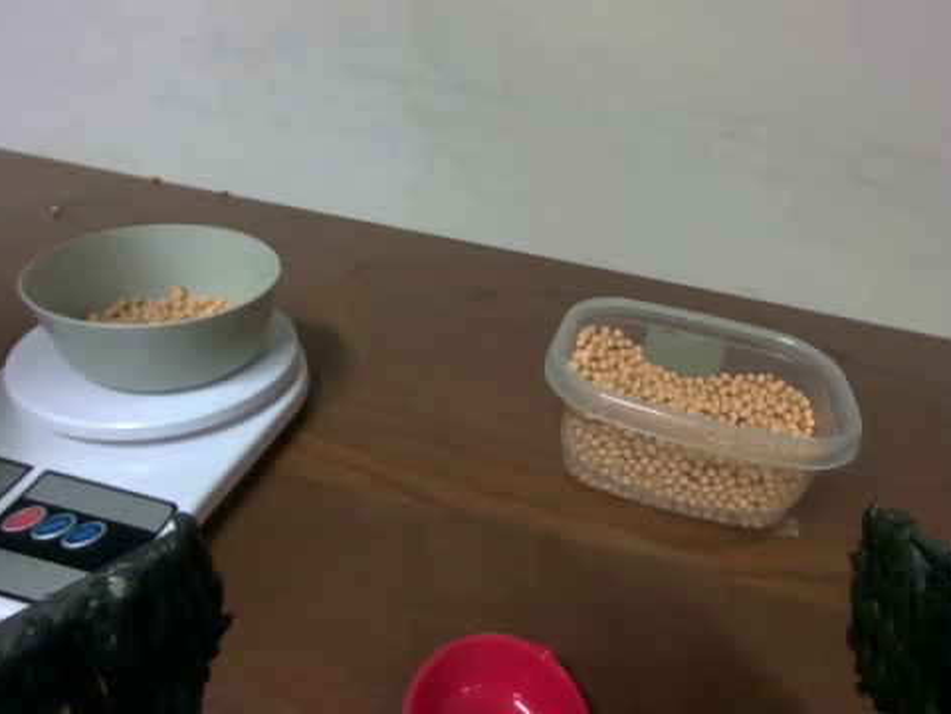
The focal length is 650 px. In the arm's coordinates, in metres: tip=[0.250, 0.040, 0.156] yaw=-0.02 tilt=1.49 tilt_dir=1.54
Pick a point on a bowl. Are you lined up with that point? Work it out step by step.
Bowl: pixel (149, 302)
Where the gripper would land if lowered vertically: below the picture
Offset right in the picture ≈ -0.205 m
Offset up in the picture ≈ 0.263 m
Picture right, in the arm's axes = (cos(yaw), sin(yaw)) = (cos(-0.02), sin(-0.02)) = (1.000, -0.020)
Picture up, in the arm's axes = (-sin(yaw), cos(yaw)) = (0.020, 1.000)
Move = offset right × picture right + offset up × picture up = -0.205 × (1.000, -0.020) + 0.263 × (0.020, 1.000) = (-0.200, 0.267) m
New position = tip + move = (0.250, 0.040) + (-0.200, 0.267) = (0.050, 0.307) m
Distance to move = √((-0.200)² + 0.267²) = 0.334 m
Lined up (within 0.02 m)? 0.334 ≥ 0.02, so no
